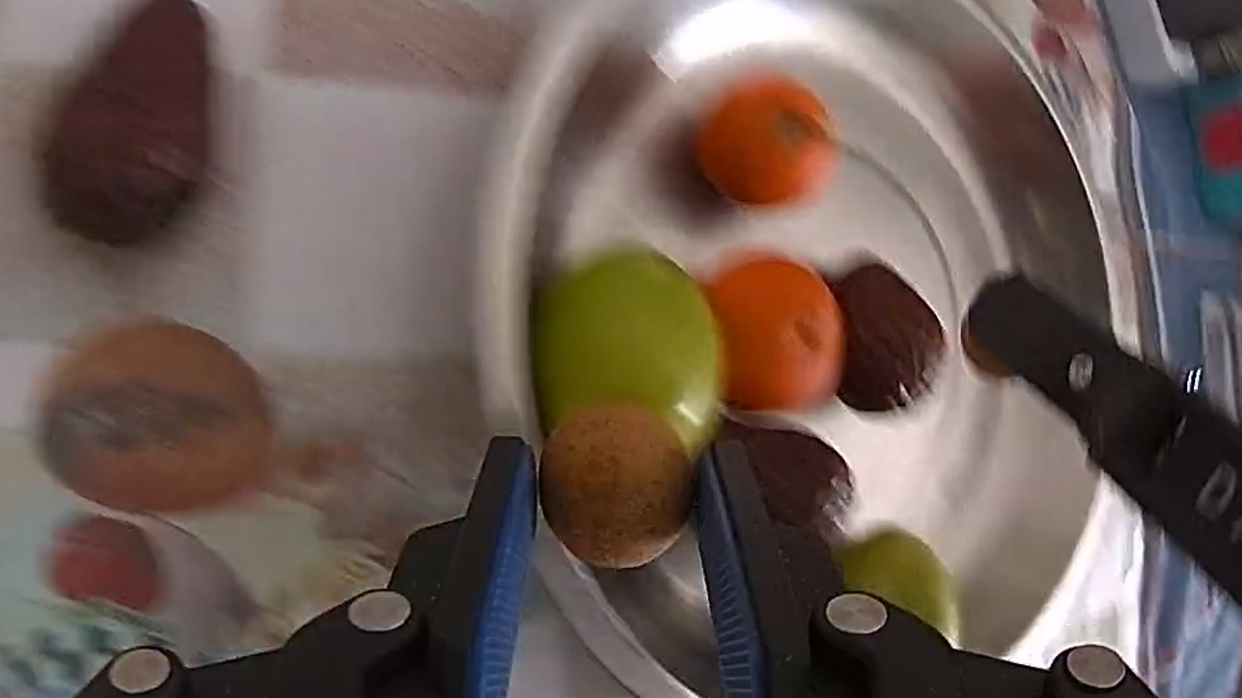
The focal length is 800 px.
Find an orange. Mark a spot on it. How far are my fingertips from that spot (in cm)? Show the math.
Where the fingertips would meet: pixel (604, 457), depth ≈ 13.1 cm
Orange: pixel (777, 311), depth ≈ 17.7 cm
Ahead = object depth - fingertip depth = 17.7 - 13.1 = 4.6 cm
Right of the fingertips ≈ 3.9 cm
Down from the fingertips ≈ -2.1 cm
Straight-line distance = √(ahead² + right² + down²) = √(4.6² + 3.9² + (-2.1)²) = 6.4 cm
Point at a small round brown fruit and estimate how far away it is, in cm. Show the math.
Pixel: (619, 475)
Edges: (617, 405), (617, 567)
Size in pixels = 567 - 405 = 162 px
Real size ≈ 2.6 cm
Distance = focal length · real size / size in pixels = 800 · 2.6 / 162 = 12.8 cm
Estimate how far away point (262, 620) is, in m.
0.142
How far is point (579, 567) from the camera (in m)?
0.143
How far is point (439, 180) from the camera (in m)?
0.179
